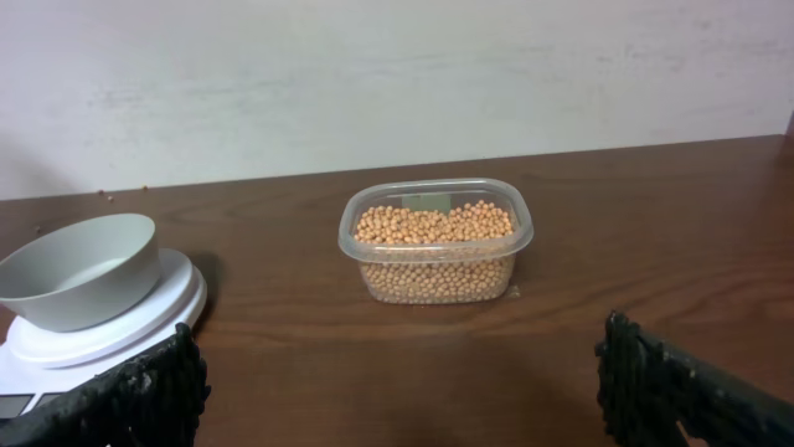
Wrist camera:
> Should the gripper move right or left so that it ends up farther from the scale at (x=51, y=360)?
right
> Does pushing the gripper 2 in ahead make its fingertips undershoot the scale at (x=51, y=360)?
yes
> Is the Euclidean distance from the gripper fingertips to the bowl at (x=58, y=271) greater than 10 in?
yes
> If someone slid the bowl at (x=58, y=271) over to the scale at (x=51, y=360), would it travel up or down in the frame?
down
